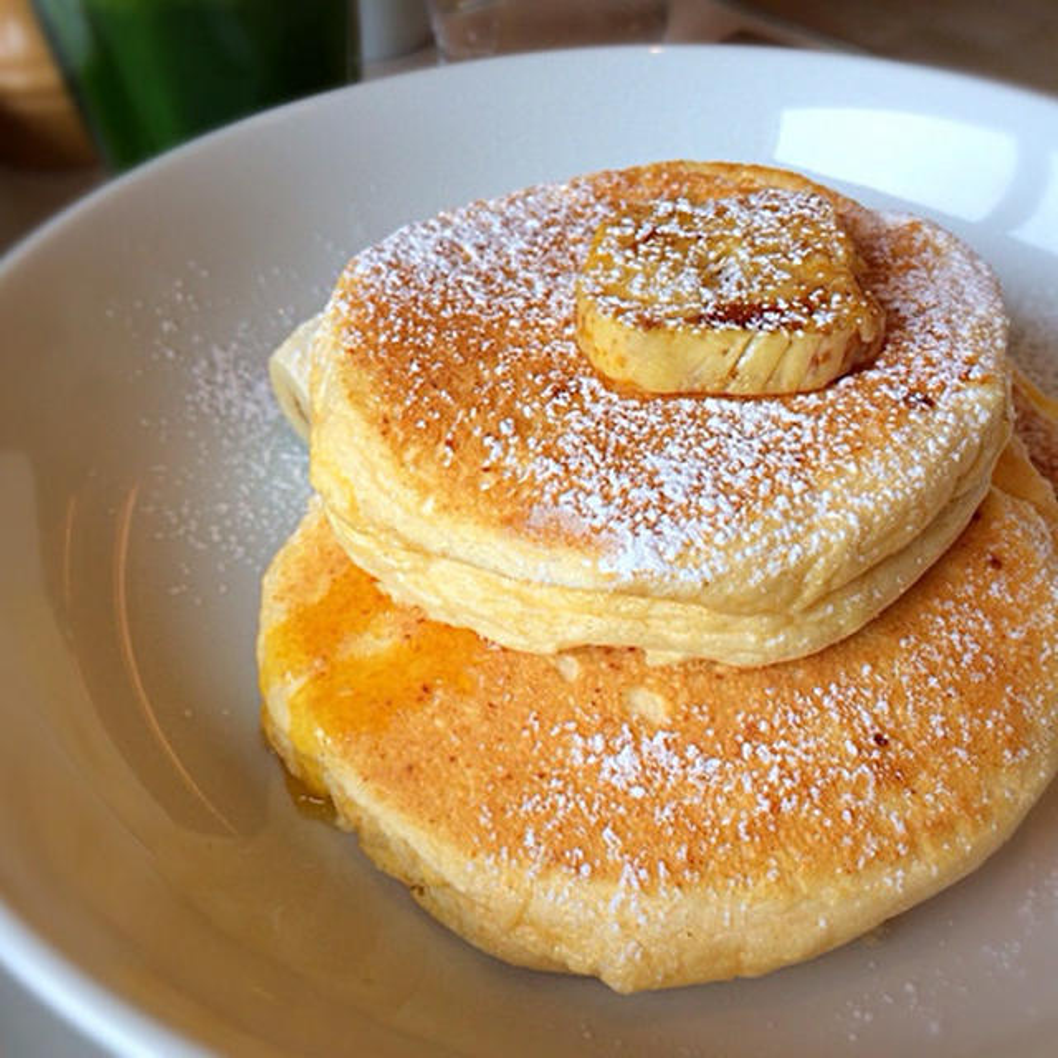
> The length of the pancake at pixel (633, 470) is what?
approximately 108mm
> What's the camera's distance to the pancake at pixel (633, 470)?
approximately 279mm
